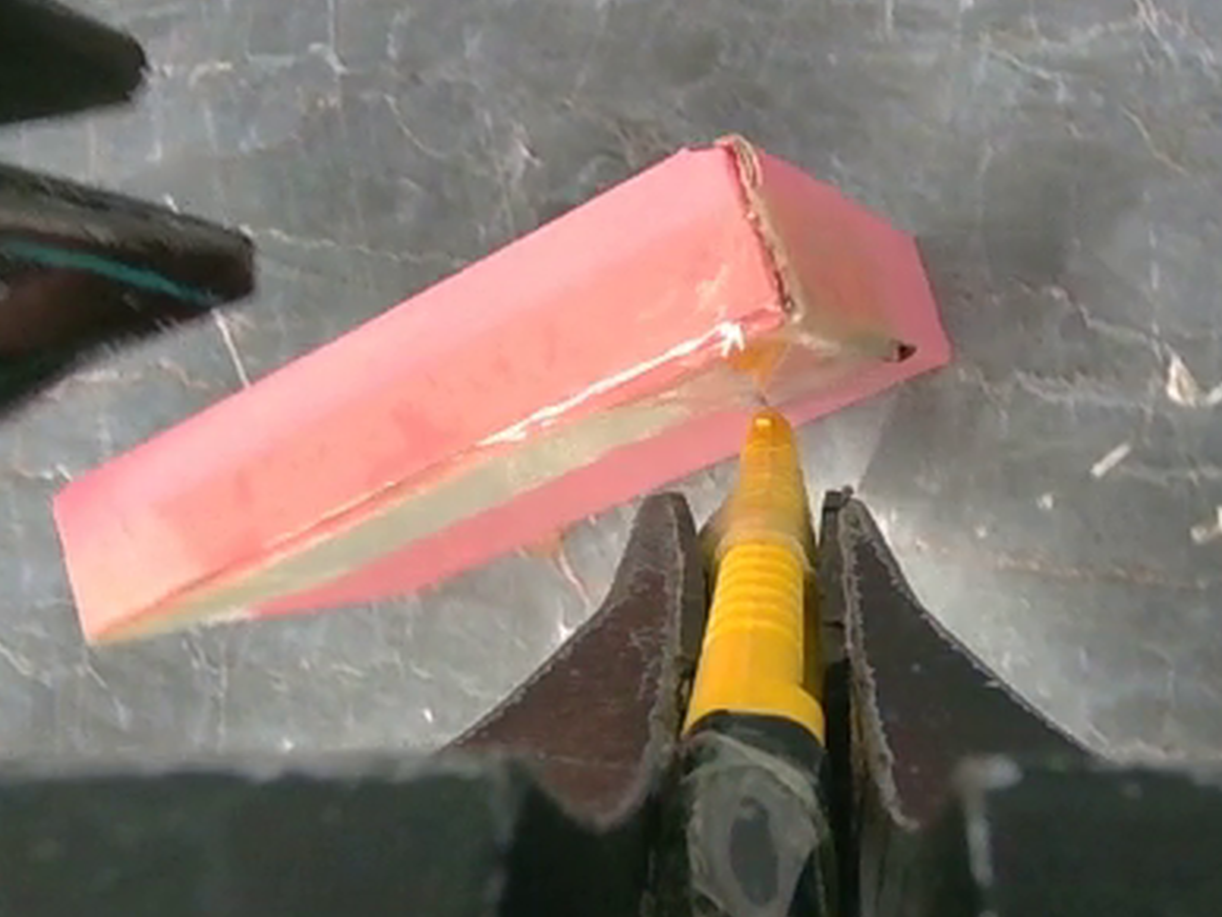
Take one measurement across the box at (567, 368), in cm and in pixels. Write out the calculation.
Actual size ≈ 14.0 cm
Edge pixels: (73, 590), (886, 225)
Size in pixels = sqrt((886 - 73)^2 + (590 - 225)^2) = 891 px
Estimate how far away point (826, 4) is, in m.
0.239
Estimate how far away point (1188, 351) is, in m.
0.209
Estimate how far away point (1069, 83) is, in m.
0.220
